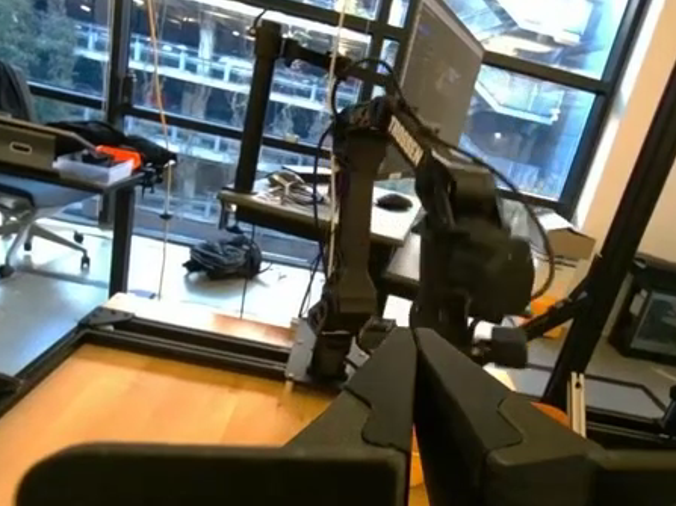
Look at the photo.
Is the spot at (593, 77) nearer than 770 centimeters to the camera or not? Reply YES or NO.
YES
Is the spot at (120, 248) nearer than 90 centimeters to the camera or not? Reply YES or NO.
NO
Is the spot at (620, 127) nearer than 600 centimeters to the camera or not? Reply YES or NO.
YES
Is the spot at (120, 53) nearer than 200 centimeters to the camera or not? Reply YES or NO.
NO
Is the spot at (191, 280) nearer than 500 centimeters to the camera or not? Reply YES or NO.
YES
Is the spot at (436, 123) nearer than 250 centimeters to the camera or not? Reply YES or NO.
YES
